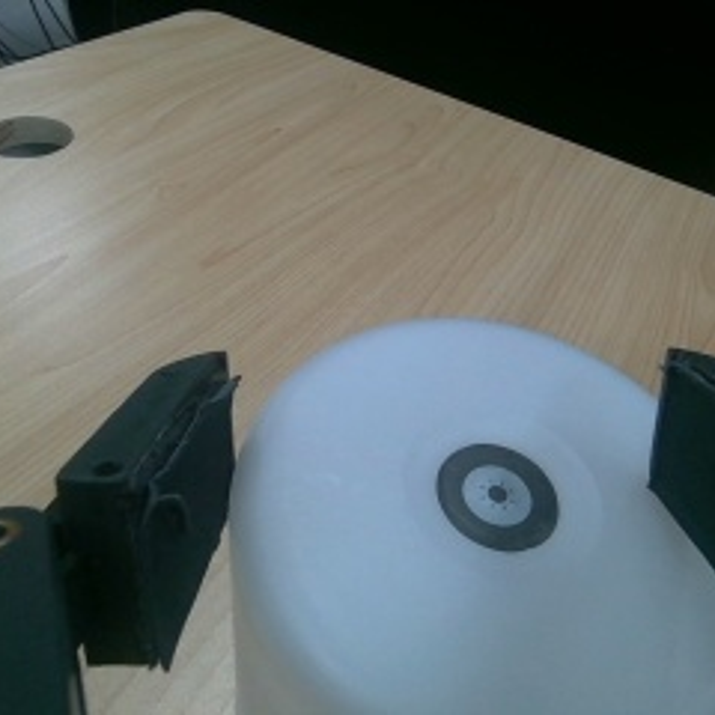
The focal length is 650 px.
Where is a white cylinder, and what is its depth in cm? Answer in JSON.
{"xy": [475, 576], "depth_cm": 8.0}
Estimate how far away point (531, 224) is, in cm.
38.0
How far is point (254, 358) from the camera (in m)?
0.276
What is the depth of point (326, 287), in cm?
31.6
